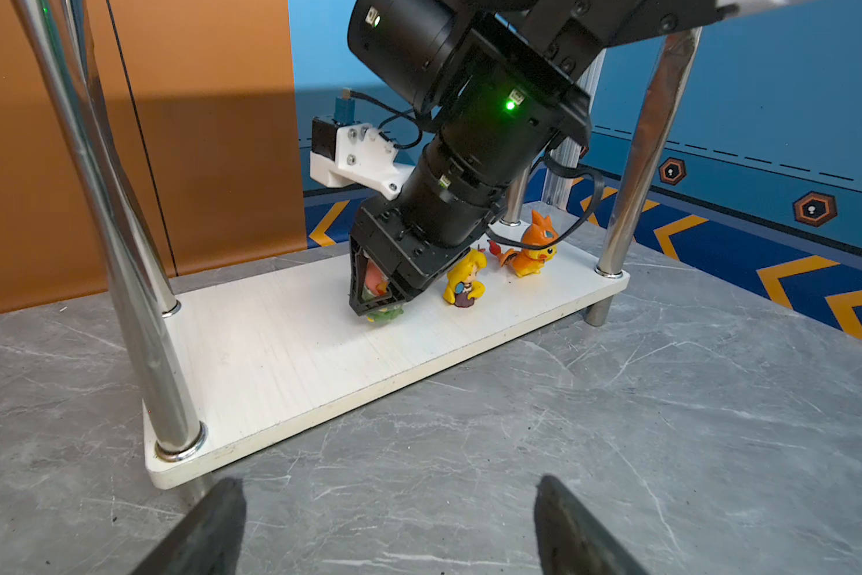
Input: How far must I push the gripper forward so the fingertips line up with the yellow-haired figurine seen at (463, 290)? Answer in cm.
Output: 27.7 cm in the pointing direction.
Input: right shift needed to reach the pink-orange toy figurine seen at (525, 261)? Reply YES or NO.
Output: YES
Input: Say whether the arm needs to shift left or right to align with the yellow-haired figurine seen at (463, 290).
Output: Going by the photo, right.
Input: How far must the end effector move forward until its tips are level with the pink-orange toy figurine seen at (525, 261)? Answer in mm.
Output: Around 329 mm forward.
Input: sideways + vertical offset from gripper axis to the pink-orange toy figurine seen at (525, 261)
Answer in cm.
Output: Go 15.5 cm right and 9.3 cm down.
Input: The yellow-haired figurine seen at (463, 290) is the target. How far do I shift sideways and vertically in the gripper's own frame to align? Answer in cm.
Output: It's 7.7 cm right and 9.9 cm down.
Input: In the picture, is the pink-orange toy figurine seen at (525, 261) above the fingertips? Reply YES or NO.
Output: YES.
